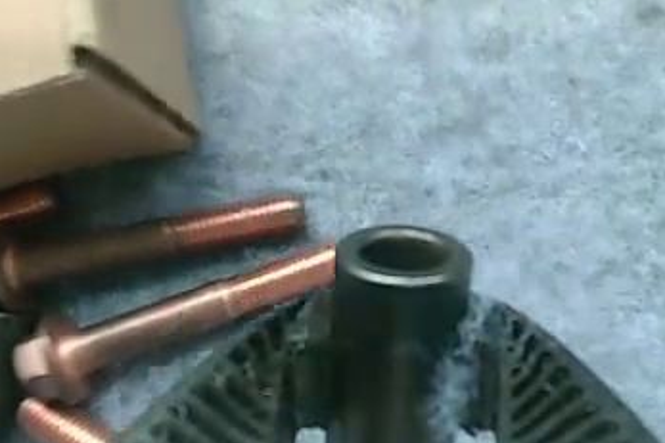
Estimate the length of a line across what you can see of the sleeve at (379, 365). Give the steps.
Physical span ≈ 2.4 cm
Edge pixels: (302, 355), (479, 380)
Span in the image = √((479 - 302)² + (380 - 355)²) = 179 px
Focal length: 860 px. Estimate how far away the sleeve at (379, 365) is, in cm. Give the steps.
Distance from the camera = focal length × physical span / span in the image = 860 × 2.4 / 179 = 11.5 cm
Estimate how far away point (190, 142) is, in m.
0.20
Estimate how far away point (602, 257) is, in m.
0.19
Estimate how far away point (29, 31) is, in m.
0.21
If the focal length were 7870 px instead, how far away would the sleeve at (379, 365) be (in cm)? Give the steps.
Distance from the camera = focal length × physical span / span in the image = 7870 × 2.4 / 179 = 105.5 cm
